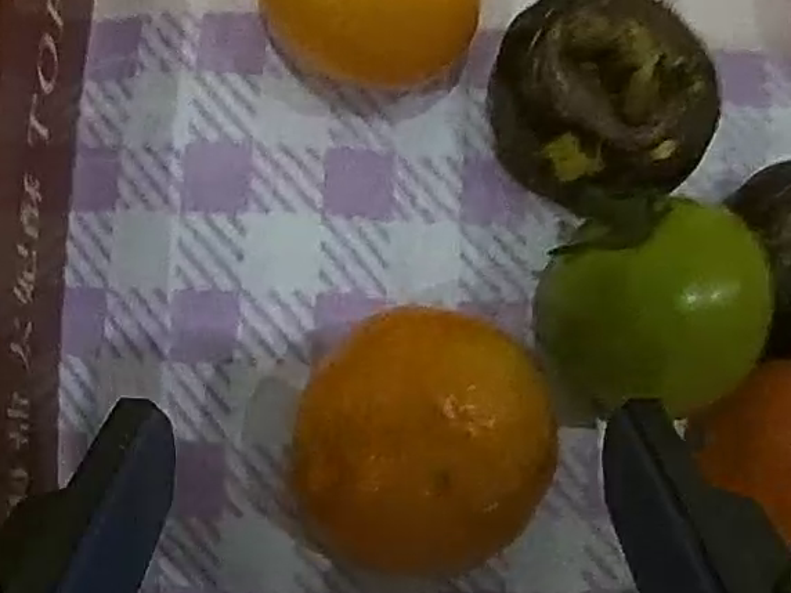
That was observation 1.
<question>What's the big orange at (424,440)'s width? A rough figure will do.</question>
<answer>About 4 cm, judging by the image.</answer>
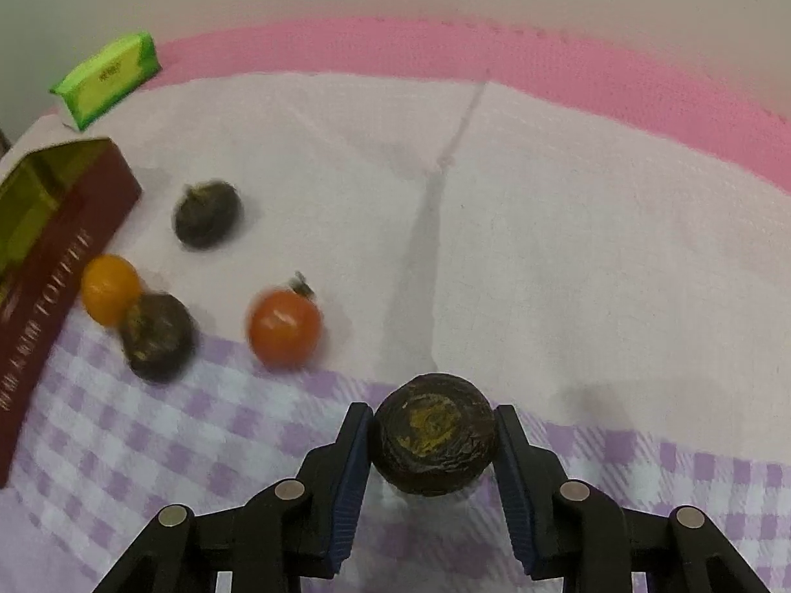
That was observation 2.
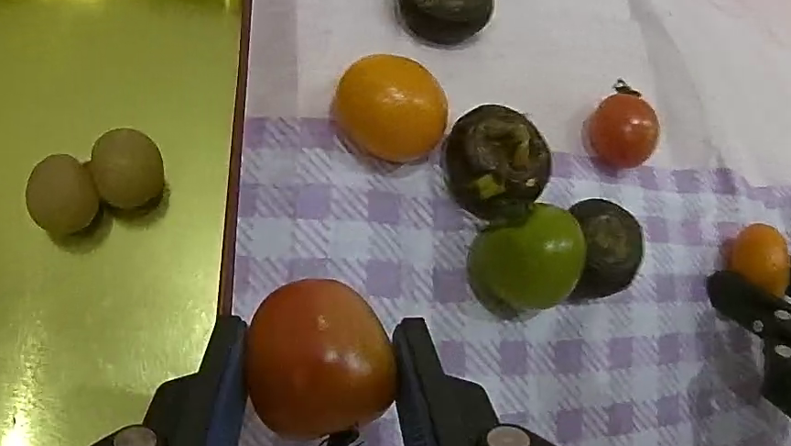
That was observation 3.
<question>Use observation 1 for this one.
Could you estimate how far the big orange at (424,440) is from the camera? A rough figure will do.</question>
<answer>11 cm from the camera.</answer>
